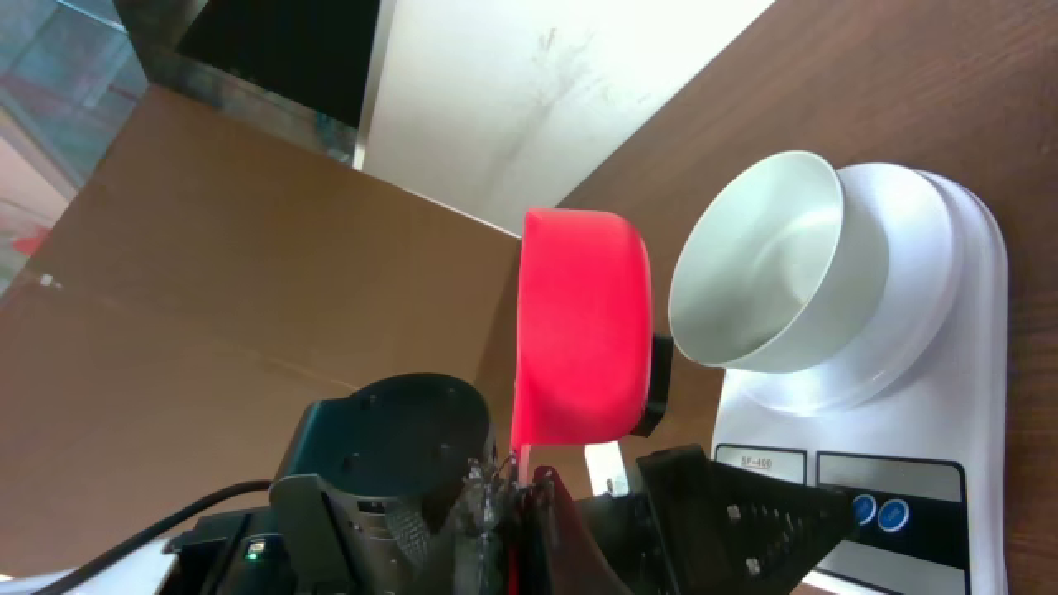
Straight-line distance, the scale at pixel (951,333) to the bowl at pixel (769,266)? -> 0.108 m
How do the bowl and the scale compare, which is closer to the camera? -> The scale
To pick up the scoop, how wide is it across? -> 0.026 m
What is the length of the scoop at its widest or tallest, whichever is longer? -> 0.049 m
